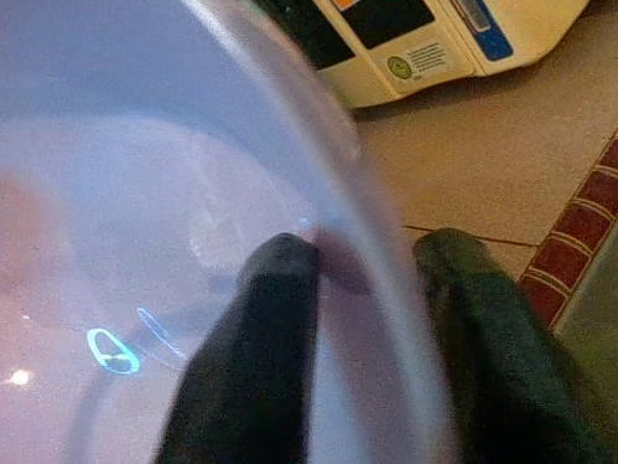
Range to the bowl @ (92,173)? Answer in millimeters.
115
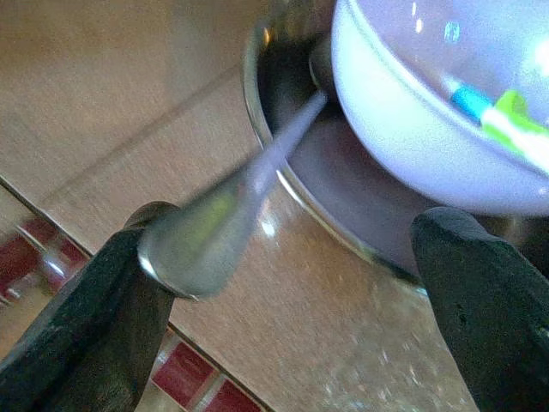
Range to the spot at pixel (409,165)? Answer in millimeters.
111
